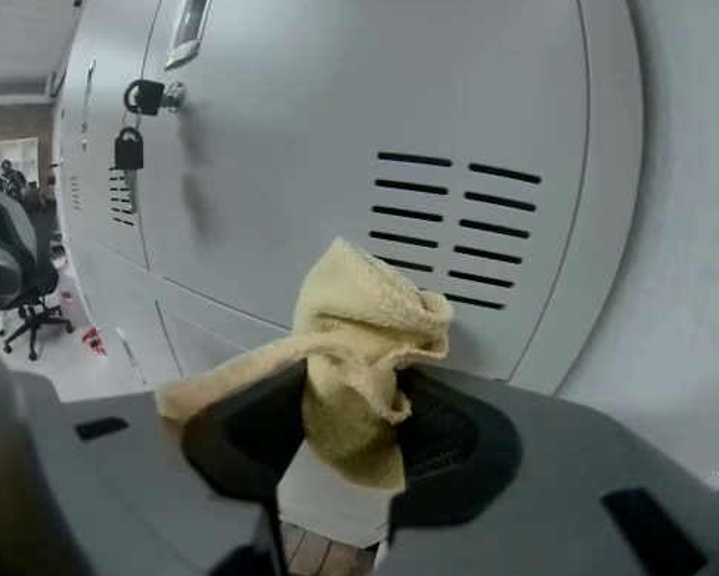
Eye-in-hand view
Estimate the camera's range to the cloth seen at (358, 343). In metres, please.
0.084 m

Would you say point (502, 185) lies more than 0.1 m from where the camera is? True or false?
False

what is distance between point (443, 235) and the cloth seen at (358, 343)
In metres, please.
0.054 m

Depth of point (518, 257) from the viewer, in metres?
0.080 m

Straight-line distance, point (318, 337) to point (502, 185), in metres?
0.094 m

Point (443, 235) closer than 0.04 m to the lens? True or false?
False

